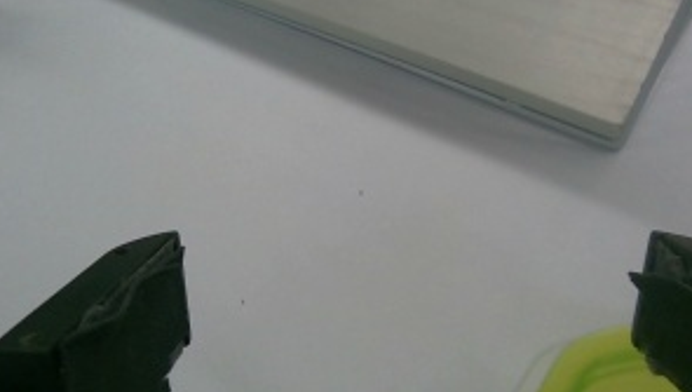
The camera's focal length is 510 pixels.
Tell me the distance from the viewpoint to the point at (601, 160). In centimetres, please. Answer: 25.0 centimetres
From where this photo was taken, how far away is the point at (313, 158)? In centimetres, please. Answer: 26.3 centimetres
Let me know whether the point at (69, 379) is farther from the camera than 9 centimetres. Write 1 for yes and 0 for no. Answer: 0
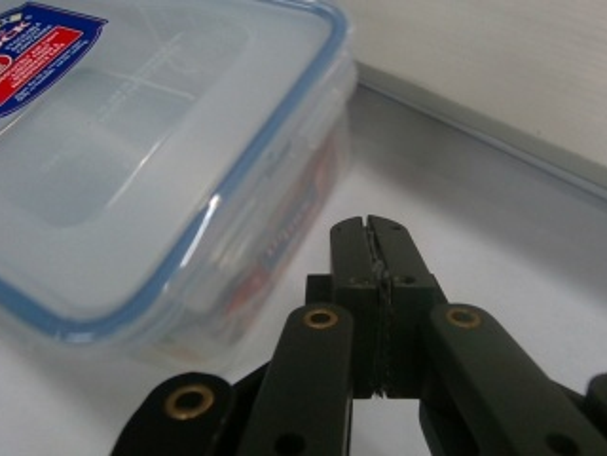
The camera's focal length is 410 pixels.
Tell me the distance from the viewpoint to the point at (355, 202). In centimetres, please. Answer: 17.0 centimetres
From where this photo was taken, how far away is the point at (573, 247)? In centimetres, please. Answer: 14.2 centimetres
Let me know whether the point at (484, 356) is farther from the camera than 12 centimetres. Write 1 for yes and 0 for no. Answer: 0
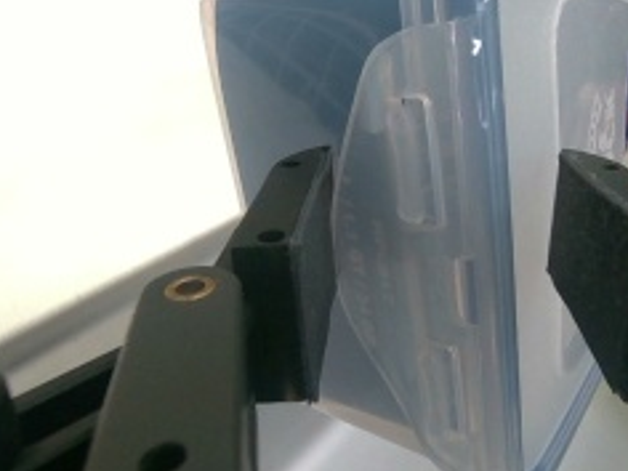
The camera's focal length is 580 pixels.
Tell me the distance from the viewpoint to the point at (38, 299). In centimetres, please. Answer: 35.8 centimetres
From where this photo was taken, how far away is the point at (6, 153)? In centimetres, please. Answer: 43.5 centimetres
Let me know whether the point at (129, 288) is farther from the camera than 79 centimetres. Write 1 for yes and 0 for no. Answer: 0
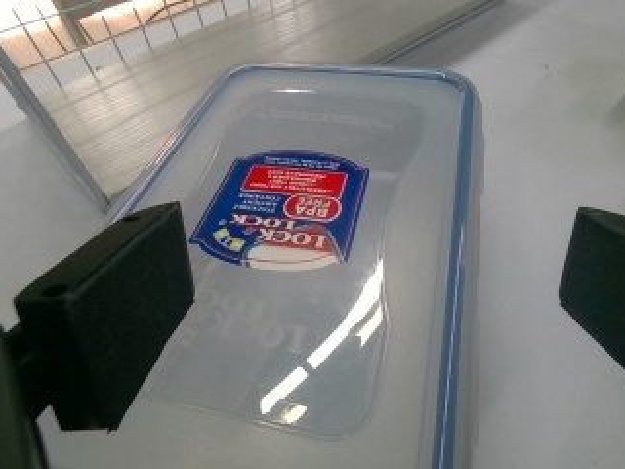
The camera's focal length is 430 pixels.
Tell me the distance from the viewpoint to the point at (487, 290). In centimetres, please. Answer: 19.0 centimetres
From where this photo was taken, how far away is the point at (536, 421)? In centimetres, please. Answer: 15.1 centimetres
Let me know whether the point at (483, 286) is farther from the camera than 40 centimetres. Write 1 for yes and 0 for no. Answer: 0
